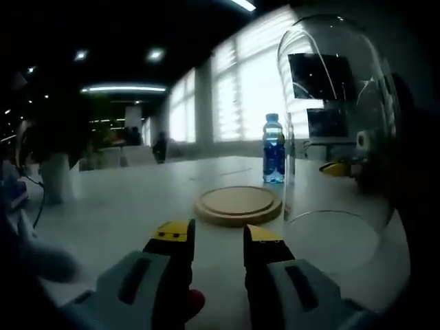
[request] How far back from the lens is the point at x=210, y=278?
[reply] About 114 mm.
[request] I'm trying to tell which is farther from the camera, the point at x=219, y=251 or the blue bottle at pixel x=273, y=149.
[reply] The blue bottle at pixel x=273, y=149.
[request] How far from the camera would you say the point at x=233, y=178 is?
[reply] About 547 mm.
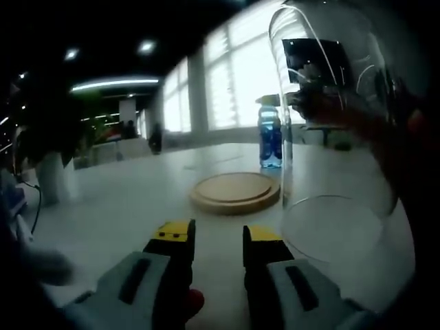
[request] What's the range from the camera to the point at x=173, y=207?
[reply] About 233 mm.
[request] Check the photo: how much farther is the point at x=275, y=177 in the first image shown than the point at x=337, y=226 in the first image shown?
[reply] About 266 mm.
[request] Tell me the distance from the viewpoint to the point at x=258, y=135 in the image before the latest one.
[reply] About 1776 mm.
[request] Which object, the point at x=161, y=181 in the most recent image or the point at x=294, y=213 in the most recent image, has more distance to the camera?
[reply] The point at x=161, y=181 in the most recent image.
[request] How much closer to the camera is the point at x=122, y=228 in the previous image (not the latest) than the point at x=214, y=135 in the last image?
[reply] 2169 mm.
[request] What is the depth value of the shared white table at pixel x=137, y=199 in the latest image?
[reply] About 268 mm.
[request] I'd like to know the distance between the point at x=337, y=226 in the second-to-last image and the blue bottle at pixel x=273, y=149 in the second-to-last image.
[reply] About 298 mm.
